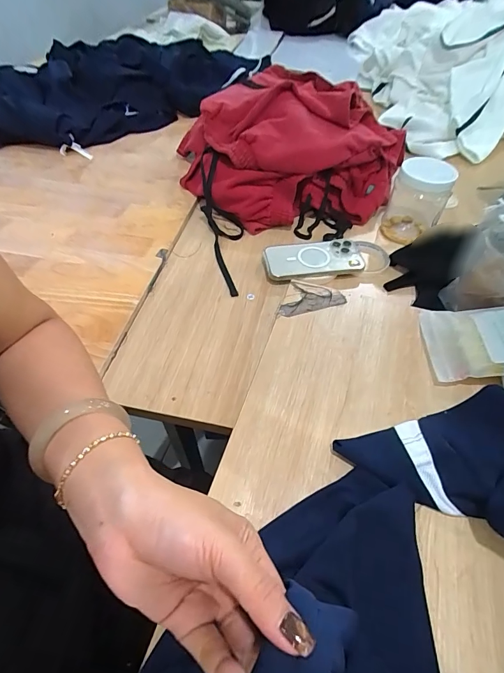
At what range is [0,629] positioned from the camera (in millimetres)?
268

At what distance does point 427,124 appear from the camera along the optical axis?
0.868 m

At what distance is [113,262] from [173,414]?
1.001 ft

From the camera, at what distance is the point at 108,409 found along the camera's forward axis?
0.271 meters

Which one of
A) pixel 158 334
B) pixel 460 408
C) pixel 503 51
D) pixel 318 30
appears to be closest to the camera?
pixel 460 408

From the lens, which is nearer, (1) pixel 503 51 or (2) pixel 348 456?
(2) pixel 348 456

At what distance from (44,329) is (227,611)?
26.7 cm

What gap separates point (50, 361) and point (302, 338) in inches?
11.58

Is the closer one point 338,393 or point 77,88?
point 338,393

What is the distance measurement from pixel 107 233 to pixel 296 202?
0.357 metres

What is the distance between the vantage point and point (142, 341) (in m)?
0.531

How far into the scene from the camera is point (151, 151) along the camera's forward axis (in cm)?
88.8

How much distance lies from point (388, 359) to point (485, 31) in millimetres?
963

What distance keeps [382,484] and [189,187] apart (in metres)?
0.663

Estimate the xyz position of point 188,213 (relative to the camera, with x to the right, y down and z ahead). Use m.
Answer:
(-0.127, -0.246, 0.733)

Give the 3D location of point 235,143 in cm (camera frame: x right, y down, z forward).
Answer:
(-3.1, -35.1, 66.5)

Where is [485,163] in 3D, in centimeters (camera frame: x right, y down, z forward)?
(55.2, -41.0, 86.7)

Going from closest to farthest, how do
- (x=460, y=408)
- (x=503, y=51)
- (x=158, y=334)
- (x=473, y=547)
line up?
1. (x=473, y=547)
2. (x=460, y=408)
3. (x=158, y=334)
4. (x=503, y=51)

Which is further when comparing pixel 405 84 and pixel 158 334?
pixel 405 84

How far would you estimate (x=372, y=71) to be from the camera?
1.170m

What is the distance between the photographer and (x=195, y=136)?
759mm

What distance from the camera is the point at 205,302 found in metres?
0.571

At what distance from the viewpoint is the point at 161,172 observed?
2.693 feet
